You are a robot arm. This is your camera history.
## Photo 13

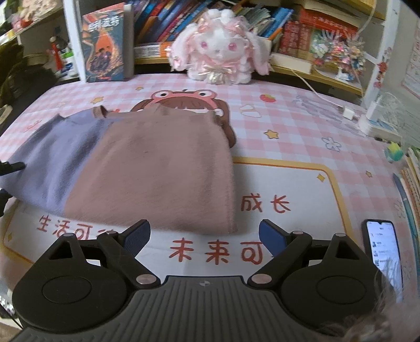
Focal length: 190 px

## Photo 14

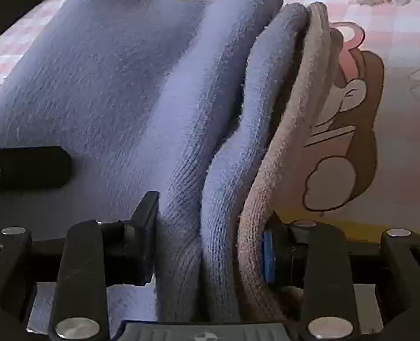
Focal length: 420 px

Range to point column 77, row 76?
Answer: 0.181 metres
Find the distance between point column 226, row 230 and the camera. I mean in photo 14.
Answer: 0.112 metres
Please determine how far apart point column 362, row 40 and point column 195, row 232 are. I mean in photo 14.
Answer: 0.306 metres
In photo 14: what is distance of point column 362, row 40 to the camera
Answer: 0.355 metres
